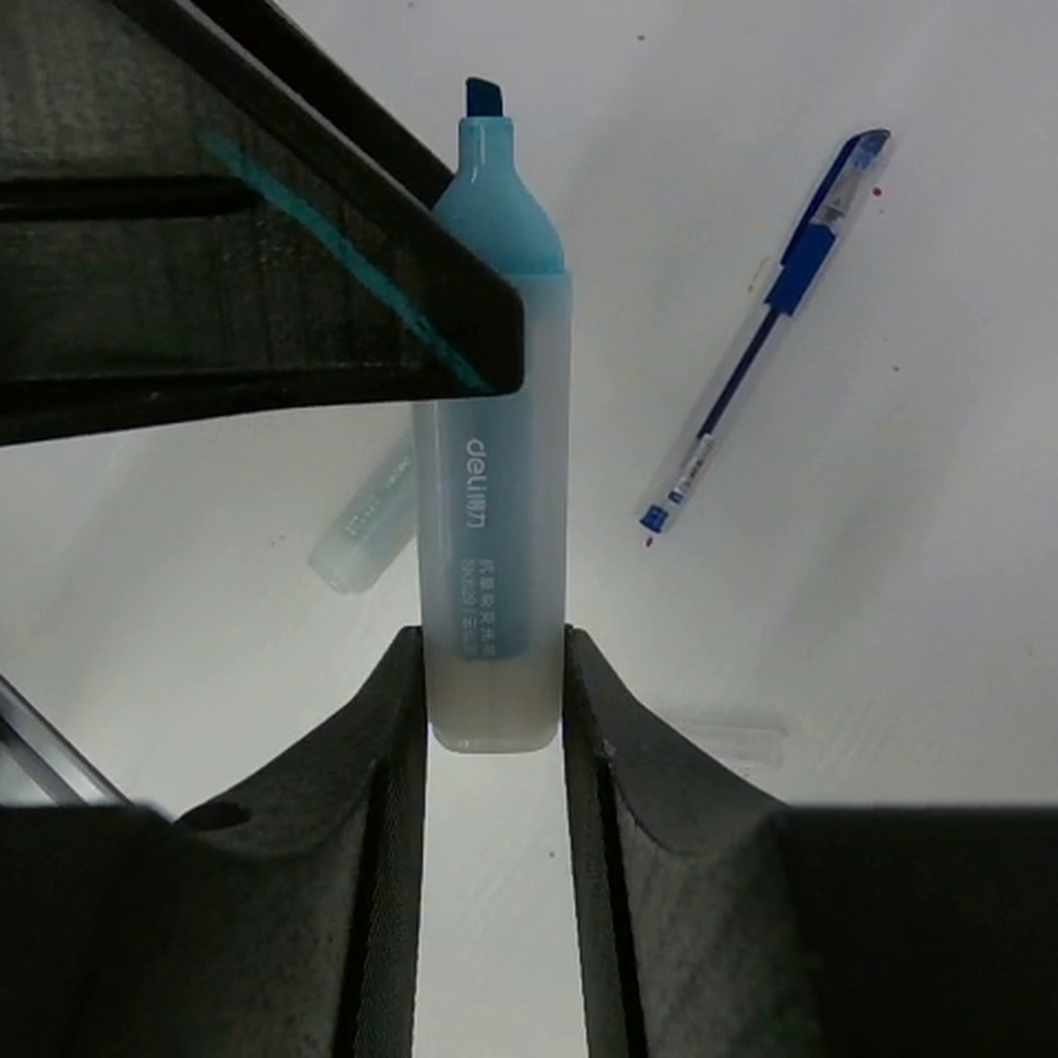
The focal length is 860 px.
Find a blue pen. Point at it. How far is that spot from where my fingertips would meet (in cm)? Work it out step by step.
Where the fingertips would meet: pixel (496, 652), depth ≈ 14.9 cm
Blue pen: pixel (816, 232), depth ≈ 28.0 cm
Ahead = object depth - fingertip depth = 28.0 - 14.9 = 13.1 cm
Right of the fingertips ≈ 10.3 cm
Down from the fingertips ≈ -11.8 cm
Straight-line distance = √(ahead² + right² + down²) = √(13.1² + 10.3² + (-11.8)²) = 20.4 cm
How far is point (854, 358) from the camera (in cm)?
27.9
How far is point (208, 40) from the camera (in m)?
0.08
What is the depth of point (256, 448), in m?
0.34
